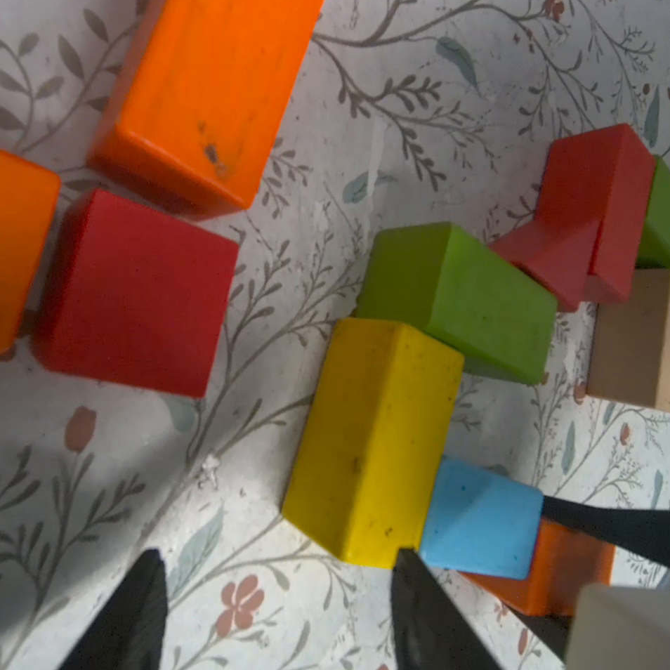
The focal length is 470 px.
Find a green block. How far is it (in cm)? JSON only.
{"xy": [441, 286], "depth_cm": 12.7}
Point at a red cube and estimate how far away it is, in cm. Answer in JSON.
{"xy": [142, 272], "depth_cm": 8.5}
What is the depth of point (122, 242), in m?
0.083
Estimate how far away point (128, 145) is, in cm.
8.6
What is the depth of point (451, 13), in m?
0.169
